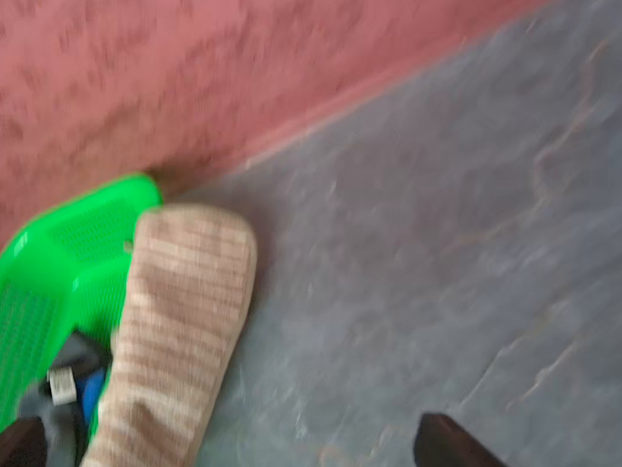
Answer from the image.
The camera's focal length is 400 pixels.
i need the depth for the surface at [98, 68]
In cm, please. Estimated at 36.8 centimetres.
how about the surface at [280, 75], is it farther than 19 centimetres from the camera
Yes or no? Yes.
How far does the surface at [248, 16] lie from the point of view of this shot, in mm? 378 millimetres or so.
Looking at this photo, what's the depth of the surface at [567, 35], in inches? The camera is 16.0 inches from the surface at [567, 35].
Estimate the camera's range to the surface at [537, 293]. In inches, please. About 12.4 inches from the camera.
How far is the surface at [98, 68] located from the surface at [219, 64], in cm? The distance is about 12.6 centimetres.
